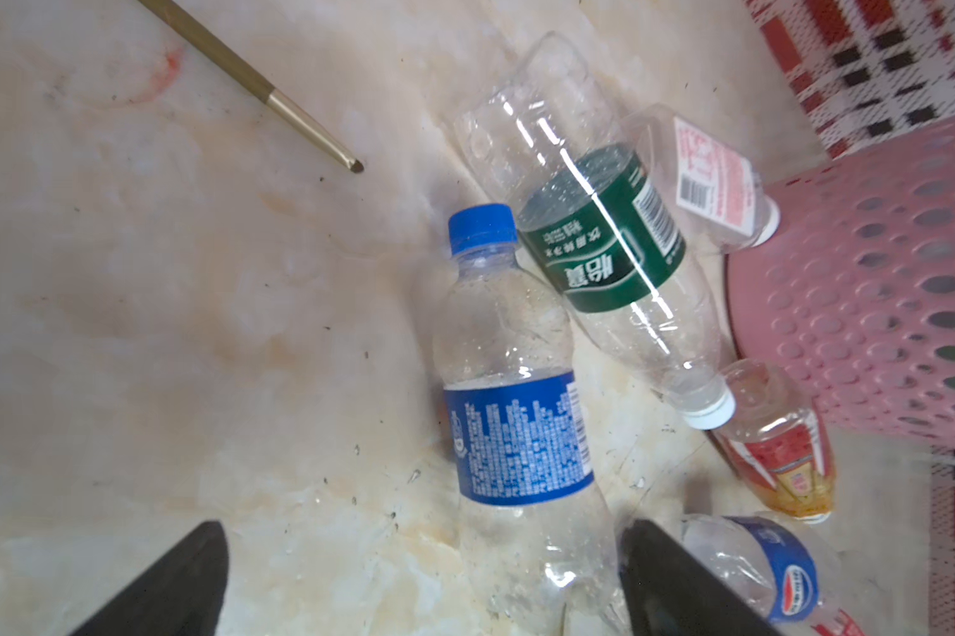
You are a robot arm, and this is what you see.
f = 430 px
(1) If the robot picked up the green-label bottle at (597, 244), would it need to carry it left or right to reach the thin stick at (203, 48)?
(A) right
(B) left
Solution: (B) left
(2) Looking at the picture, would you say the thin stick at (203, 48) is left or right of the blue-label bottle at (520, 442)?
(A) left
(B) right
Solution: (A) left
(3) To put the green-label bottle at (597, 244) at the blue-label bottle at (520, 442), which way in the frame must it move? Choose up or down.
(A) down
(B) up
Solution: (A) down
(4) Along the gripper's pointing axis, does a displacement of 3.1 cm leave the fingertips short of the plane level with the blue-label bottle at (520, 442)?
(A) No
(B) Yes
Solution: (B) Yes
